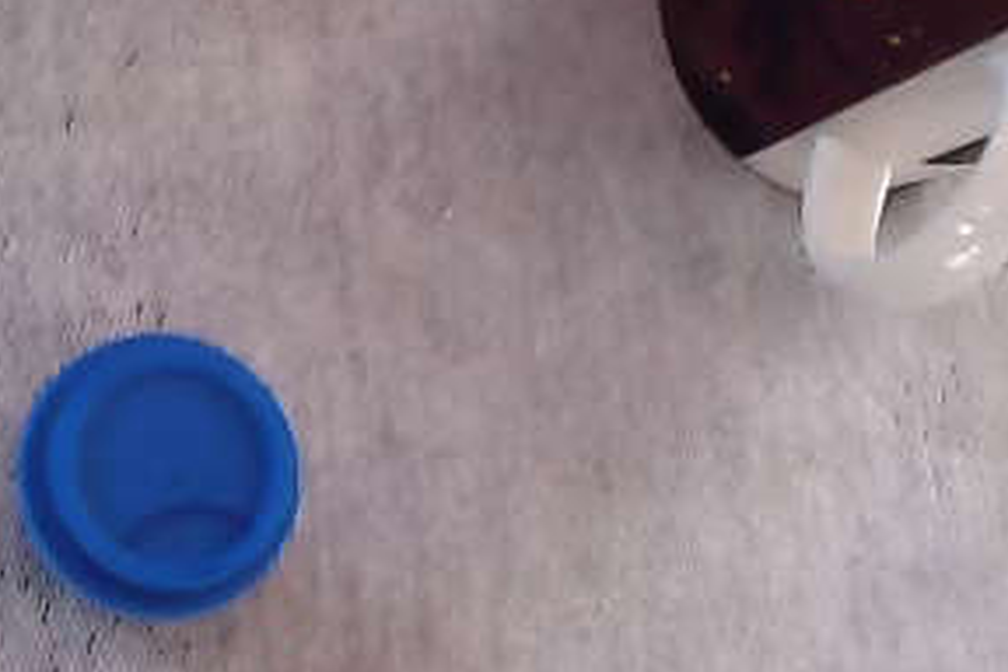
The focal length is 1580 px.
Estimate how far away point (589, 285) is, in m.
0.278
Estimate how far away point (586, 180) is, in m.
0.282
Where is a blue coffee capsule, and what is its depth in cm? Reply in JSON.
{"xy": [159, 477], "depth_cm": 20.2}
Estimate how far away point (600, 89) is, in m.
0.286
